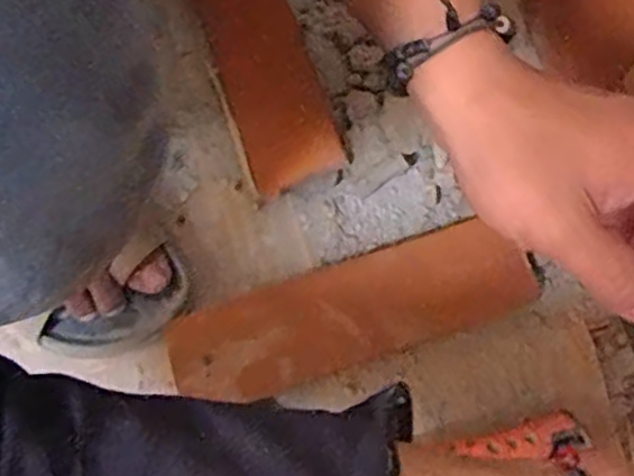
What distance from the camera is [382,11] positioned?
290 millimetres

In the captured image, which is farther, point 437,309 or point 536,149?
point 437,309

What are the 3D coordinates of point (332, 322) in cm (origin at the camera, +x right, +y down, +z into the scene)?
(1.0, 5.1, 46.0)

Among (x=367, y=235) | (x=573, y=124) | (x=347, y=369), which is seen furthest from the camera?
(x=367, y=235)

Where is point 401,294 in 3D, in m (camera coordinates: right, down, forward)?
(0.053, 0.035, 0.464)

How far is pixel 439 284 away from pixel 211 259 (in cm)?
15.5

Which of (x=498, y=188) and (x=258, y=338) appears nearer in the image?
(x=498, y=188)

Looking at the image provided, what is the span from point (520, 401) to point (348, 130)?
20.6cm

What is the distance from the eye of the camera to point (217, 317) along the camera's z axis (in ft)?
1.526

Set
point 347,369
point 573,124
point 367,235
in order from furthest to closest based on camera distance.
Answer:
1. point 367,235
2. point 347,369
3. point 573,124

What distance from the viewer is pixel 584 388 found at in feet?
1.537

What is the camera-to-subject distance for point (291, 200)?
50.7 cm

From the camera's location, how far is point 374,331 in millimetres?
457

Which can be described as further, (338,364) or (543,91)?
(338,364)

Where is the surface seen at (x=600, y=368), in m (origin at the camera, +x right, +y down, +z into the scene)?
(0.181, 0.083, 0.469)

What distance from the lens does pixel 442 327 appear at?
456mm

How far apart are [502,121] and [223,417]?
152mm

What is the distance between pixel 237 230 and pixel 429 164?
0.138 m

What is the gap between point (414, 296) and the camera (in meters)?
0.462

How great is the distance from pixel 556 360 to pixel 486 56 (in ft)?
0.878

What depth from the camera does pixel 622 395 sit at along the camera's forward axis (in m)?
0.464

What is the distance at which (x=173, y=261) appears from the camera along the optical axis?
49.5cm

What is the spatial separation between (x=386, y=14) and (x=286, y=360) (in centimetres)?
24.1
